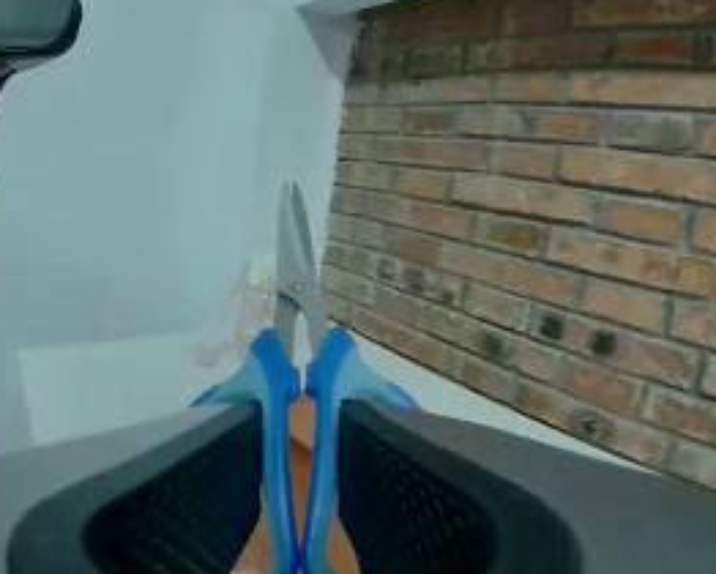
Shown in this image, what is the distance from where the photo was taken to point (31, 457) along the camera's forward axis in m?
0.064

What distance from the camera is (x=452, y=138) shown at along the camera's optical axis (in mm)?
685

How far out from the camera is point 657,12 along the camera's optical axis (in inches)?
16.99

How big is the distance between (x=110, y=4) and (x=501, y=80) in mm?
750

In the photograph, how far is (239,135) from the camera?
785 millimetres

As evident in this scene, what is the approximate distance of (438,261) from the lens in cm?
73.5

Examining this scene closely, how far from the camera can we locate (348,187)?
2.842 ft

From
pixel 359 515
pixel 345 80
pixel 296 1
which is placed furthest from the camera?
pixel 345 80

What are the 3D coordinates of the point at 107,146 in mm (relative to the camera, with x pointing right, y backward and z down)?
(-482, -669, -259)

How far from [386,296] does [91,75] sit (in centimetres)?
72.6

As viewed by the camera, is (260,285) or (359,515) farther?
(260,285)

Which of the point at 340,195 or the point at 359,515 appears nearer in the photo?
the point at 359,515

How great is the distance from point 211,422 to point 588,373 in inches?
24.28

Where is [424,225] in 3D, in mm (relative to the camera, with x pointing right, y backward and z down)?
(124, -747, -110)

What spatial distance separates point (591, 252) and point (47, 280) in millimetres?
873

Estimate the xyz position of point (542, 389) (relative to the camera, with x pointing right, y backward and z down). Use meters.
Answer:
(0.284, -0.628, 0.163)

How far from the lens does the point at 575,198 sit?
22.22 inches

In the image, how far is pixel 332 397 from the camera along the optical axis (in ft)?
0.366

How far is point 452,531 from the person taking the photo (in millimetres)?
74

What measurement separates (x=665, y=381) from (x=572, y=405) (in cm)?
13.8

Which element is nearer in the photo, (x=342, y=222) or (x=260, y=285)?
(x=260, y=285)

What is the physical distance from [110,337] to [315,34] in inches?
29.52

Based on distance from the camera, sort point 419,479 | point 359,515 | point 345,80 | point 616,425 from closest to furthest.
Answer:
1. point 419,479
2. point 359,515
3. point 616,425
4. point 345,80
